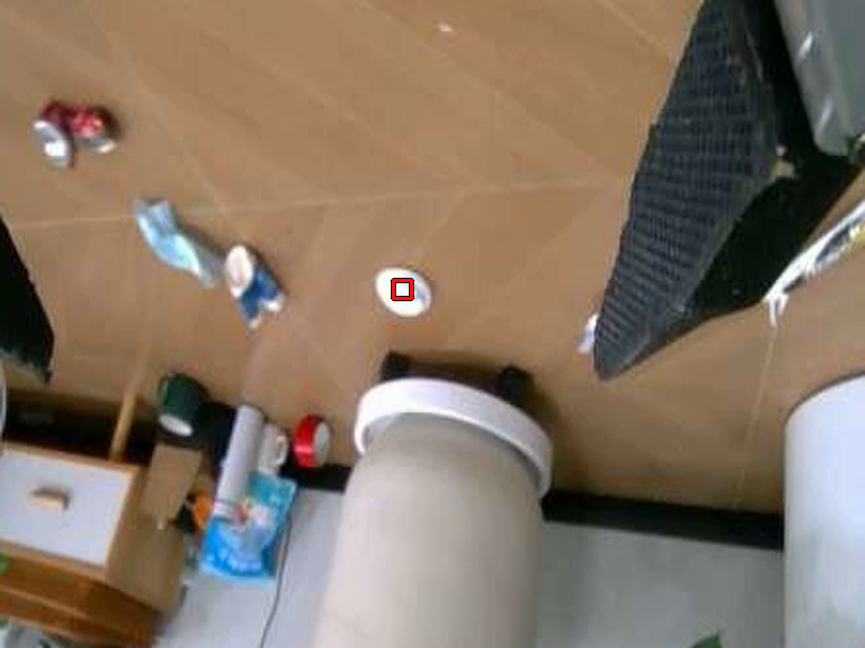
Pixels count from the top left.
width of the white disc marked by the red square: 9.6 cm
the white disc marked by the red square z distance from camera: 103.9 cm
